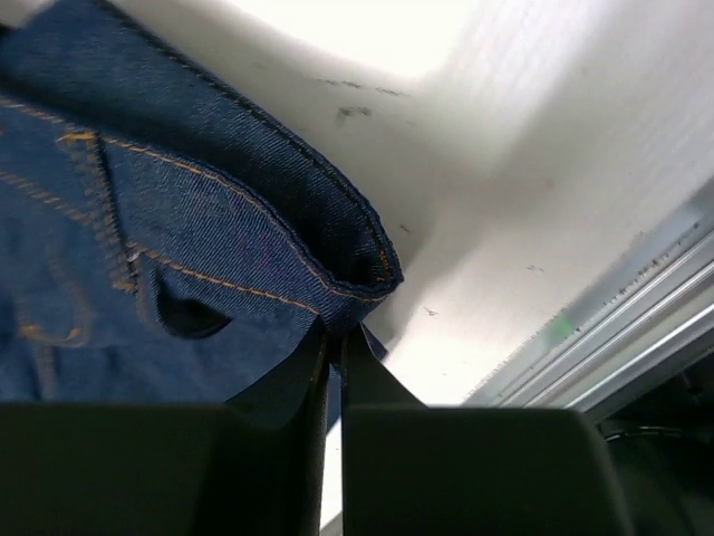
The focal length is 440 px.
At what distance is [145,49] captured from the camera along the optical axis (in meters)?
0.166

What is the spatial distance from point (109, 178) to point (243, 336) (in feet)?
0.307

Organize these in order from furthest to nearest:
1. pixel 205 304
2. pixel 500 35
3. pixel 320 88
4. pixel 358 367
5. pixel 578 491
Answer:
pixel 205 304 → pixel 320 88 → pixel 500 35 → pixel 358 367 → pixel 578 491

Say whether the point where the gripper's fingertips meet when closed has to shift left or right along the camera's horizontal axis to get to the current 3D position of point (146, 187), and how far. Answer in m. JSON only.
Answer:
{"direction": "left", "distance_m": 0.082}

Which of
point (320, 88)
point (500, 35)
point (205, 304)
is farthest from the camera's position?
point (205, 304)

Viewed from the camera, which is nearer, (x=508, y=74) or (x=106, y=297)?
(x=508, y=74)

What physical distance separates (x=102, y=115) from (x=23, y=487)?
0.617 ft

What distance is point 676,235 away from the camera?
171mm

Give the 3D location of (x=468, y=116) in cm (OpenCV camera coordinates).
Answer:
(4.1, -5.9, 16.1)

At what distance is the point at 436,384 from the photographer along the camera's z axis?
0.255 m

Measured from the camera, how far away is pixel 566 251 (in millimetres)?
185

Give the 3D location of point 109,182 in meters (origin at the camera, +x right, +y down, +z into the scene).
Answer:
(-0.109, -0.040, 0.190)

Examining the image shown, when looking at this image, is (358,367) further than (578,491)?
Yes

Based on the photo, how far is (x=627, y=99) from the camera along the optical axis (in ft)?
0.478

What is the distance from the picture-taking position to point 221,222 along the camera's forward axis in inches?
6.85

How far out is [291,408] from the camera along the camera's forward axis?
0.238 feet

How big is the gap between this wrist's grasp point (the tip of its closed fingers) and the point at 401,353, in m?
0.104

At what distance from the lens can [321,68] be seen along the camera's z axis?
16.3cm

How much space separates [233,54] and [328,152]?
0.052 m

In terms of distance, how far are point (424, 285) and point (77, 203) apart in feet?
0.555

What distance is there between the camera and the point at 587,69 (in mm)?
143

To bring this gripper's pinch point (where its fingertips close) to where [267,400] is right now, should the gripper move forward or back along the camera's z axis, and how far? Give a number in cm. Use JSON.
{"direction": "back", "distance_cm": 7.2}

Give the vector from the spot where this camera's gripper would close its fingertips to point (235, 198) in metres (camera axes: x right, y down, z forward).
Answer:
(-0.040, -0.046, 0.017)

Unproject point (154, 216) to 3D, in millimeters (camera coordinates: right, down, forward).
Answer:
(-88, -25, 188)

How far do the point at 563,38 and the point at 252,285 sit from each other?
0.143 m

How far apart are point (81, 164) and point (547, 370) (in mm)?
247

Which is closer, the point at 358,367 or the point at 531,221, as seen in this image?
the point at 358,367
